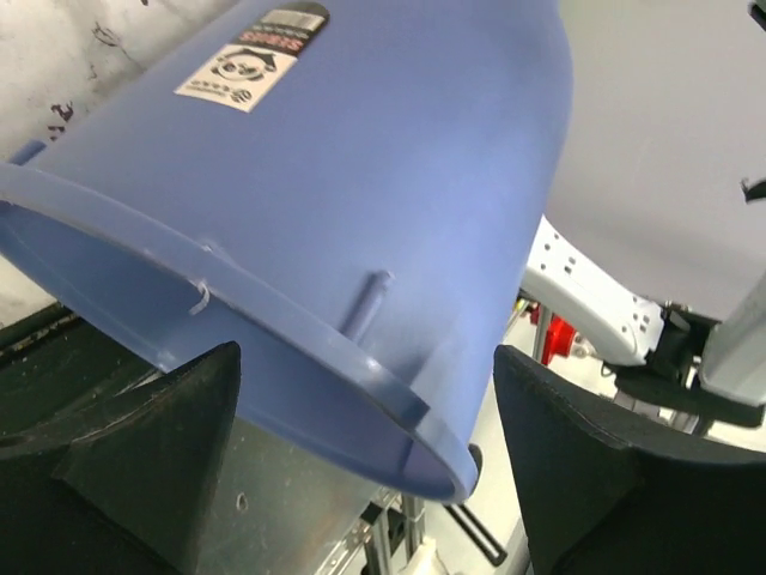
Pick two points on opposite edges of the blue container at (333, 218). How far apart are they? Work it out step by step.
True size: about 17.0 cm
Edge pixels: (64, 137), (526, 258)
Size in the image = sqrt((526 - 64)^2 + (258 - 137)^2) = 478 px
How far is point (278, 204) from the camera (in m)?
0.128
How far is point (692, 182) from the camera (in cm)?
59.8
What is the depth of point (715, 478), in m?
0.049
